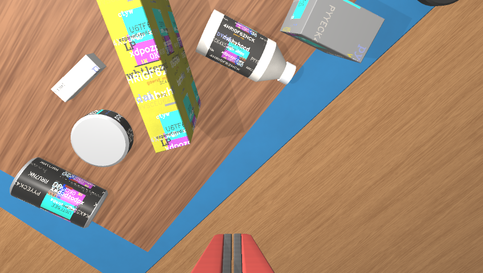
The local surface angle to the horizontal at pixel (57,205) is 4 deg.
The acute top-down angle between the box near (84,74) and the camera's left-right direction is 40 deg.
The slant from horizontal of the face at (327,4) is 0 deg.
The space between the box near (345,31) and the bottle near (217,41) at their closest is 0.7 in.
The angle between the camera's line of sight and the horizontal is 70 deg.
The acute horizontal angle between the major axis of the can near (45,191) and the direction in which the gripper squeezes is 33 deg.
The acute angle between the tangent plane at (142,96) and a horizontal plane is 0 deg.
